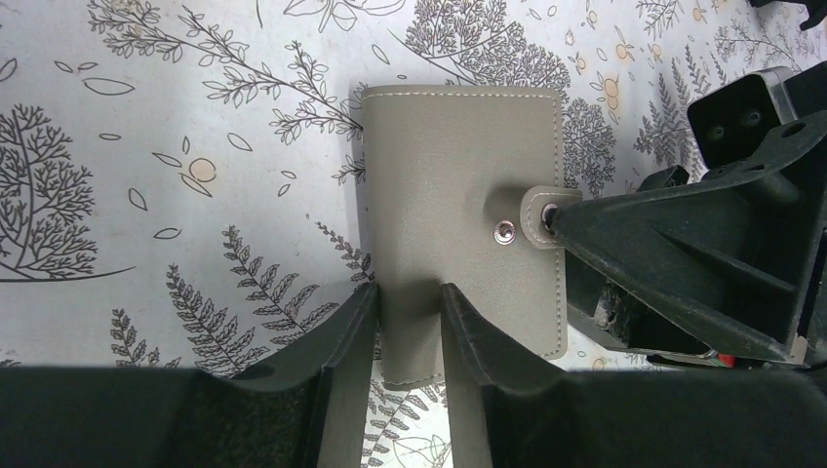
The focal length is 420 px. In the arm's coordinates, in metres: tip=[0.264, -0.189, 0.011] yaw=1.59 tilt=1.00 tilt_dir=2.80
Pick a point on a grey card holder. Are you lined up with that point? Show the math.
Grey card holder: at (463, 141)
Spot straight below the gripper: (409, 291)
Offset right in the picture: about 0.017 m
Offset up in the picture: about 0.054 m
Picture right, in the arm's axes = (cos(yaw), sin(yaw)) = (cos(1.59), sin(1.59)) = (-0.019, 1.000)
Picture up, in the arm's axes = (-sin(yaw), cos(yaw)) = (-1.000, -0.019)
Move = offset right * picture right + offset up * picture up = 0.017 * (-0.019, 1.000) + 0.054 * (-1.000, -0.019) = (-0.054, 0.016) m
Target = tip + move = (0.264, -0.189) + (-0.054, 0.016) = (0.210, -0.173) m
Length of the move = sqrt((-0.054)^2 + 0.016^2) = 0.056 m
Lined up (within 0.02 m)? 0.056 >= 0.02, so no
